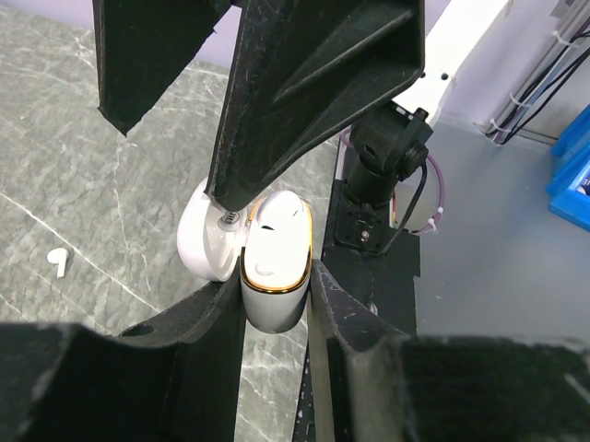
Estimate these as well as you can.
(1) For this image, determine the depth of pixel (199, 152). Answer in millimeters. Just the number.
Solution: 508
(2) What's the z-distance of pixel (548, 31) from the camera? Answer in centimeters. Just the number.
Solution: 56.1
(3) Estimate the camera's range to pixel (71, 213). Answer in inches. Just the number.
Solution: 16.0
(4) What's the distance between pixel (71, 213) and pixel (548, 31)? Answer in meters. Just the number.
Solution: 0.730
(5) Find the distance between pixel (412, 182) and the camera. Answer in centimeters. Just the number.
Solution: 55.4
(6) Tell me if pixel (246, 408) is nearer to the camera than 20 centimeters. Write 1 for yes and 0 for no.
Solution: 0
